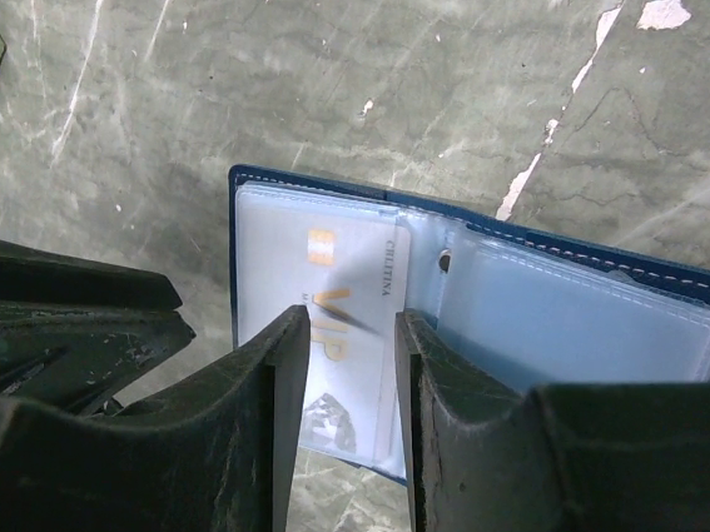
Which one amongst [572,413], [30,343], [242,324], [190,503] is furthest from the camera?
[242,324]

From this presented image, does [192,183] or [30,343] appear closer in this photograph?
[30,343]

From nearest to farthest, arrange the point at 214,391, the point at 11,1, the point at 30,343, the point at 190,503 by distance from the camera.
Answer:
the point at 190,503 < the point at 214,391 < the point at 30,343 < the point at 11,1

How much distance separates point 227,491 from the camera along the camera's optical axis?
0.247 ft

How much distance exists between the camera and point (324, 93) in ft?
0.48

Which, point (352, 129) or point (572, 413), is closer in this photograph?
point (572, 413)

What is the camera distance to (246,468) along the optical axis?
0.09m

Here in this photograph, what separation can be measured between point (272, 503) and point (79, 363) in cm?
7.3

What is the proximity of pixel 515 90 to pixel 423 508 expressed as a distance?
9.6cm

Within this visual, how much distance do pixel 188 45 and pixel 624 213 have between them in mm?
147

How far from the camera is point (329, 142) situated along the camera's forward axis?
150mm

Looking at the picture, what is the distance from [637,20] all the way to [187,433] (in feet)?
0.38

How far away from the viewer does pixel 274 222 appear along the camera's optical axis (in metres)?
0.15

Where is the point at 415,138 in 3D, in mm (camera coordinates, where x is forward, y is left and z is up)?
(135, -17, 35)

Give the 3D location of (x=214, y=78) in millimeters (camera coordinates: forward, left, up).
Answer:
(167, 47, 64)

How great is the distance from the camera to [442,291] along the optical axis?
0.458 feet

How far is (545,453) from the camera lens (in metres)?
0.04

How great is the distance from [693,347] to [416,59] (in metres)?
0.10

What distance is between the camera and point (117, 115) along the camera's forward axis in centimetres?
20.0

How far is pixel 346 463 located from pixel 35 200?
0.676 ft

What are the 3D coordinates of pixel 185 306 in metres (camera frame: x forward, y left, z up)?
(0.214, 0.072, -0.017)

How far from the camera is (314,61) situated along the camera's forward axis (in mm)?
144

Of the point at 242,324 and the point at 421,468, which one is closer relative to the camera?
the point at 421,468
